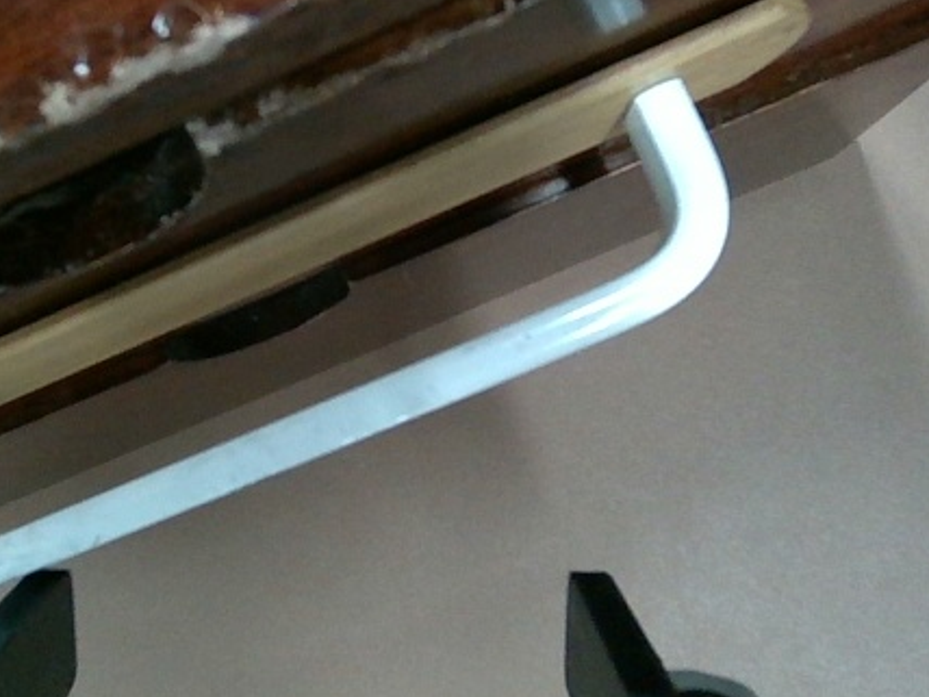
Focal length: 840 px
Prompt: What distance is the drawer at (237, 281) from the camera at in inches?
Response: roughly 5.3 inches

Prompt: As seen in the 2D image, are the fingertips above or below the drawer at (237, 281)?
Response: below

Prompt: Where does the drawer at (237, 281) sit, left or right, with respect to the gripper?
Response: left

